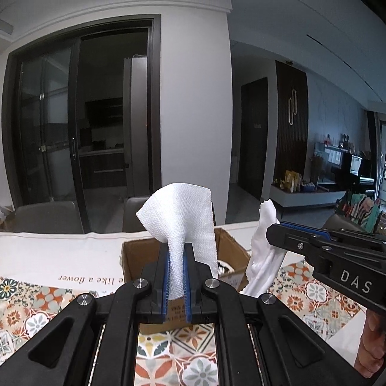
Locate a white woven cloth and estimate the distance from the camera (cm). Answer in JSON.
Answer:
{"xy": [181, 219], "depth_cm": 12.6}

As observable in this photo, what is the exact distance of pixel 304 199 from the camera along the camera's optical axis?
2.278m

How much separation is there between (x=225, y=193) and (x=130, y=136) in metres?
0.972

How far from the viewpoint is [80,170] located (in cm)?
134.5

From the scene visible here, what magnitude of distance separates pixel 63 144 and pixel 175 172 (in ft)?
3.359

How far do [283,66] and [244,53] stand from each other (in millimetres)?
601

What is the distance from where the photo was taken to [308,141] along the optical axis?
2.458m

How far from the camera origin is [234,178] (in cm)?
372.6

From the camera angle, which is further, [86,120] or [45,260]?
[86,120]

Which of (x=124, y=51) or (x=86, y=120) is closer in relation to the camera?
(x=124, y=51)

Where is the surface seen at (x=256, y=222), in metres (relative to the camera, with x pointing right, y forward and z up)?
(0.277, 0.757, -0.125)

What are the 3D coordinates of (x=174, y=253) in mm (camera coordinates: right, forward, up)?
(-11, 110, -38)

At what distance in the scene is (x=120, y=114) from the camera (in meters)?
2.984

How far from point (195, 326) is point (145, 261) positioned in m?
0.183

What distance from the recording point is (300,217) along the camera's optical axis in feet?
7.816

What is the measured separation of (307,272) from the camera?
17.68 inches

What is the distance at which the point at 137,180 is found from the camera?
1.581m

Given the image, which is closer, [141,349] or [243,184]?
[141,349]
